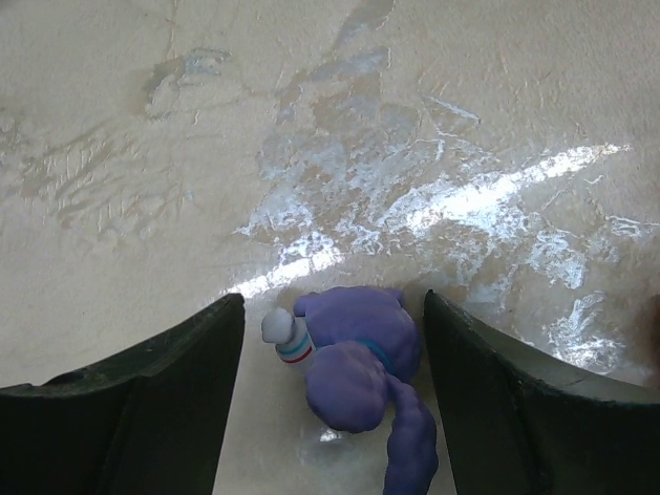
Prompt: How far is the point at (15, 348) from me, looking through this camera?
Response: 8.0 in

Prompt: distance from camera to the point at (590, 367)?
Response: 5.4 in

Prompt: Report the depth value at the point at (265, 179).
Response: 6.7 in

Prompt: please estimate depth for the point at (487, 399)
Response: 3.4 in

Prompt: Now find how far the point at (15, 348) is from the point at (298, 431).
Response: 5.9 in

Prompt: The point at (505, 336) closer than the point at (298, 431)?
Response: yes

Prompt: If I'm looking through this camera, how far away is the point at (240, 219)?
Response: 6.8 in

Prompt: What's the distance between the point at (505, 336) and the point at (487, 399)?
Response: 0.8 in

